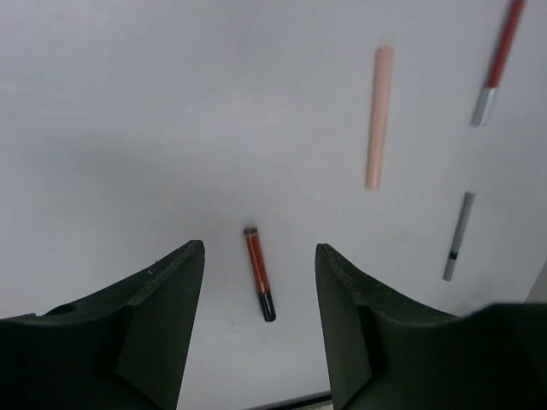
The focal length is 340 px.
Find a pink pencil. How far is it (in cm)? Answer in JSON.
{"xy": [379, 118], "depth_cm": 30.3}
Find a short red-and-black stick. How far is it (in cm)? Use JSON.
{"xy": [259, 273], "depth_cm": 30.3}
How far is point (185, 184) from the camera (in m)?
0.252
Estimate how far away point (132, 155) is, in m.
0.228
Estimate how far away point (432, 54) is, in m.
0.311
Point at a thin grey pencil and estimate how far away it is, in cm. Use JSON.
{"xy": [458, 236], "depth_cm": 43.4}
